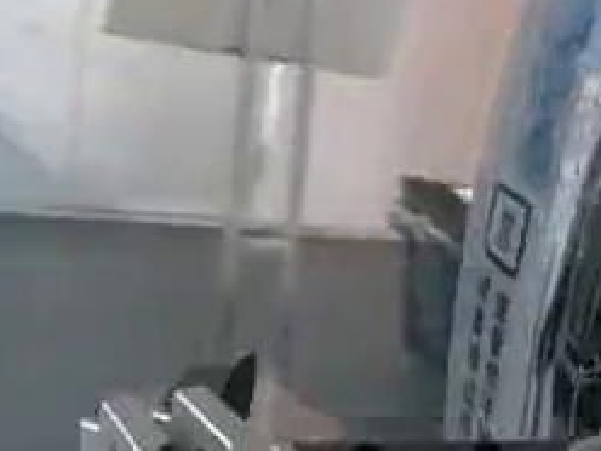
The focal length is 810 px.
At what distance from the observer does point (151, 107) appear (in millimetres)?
3147

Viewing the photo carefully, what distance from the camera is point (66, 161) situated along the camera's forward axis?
312.2 cm

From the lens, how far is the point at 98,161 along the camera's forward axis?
10.315 ft

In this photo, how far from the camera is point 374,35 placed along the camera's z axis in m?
1.47

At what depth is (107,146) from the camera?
3.14 metres

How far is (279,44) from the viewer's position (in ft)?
4.56

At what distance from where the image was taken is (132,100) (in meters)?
3.13
